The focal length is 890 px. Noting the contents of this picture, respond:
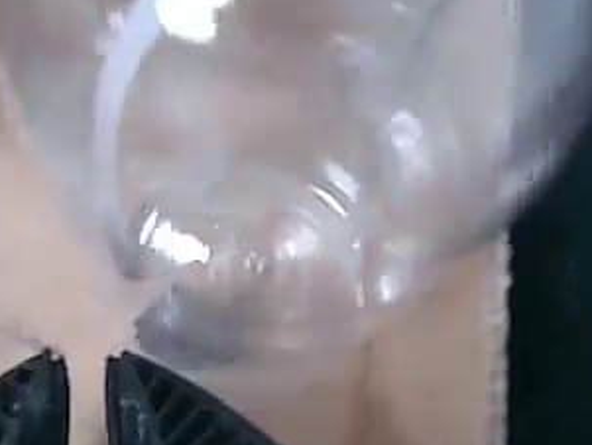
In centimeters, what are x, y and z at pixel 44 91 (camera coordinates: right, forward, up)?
(-4.2, 14.8, 2.2)

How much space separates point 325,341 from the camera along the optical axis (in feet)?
0.468

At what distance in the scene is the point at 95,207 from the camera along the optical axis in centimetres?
14.3

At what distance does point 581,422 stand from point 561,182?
0.124 ft

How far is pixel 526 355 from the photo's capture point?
14.2 centimetres

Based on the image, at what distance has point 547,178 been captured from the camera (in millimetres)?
152

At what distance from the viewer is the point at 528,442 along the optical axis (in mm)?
139

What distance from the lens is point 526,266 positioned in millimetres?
147

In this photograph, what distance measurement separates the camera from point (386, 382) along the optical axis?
13.8 cm

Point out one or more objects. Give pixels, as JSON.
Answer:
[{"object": "bottle", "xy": [309, 99]}]

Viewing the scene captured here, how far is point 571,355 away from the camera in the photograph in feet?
0.470

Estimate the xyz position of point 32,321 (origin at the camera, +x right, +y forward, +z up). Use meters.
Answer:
(-0.042, 0.137, -0.016)
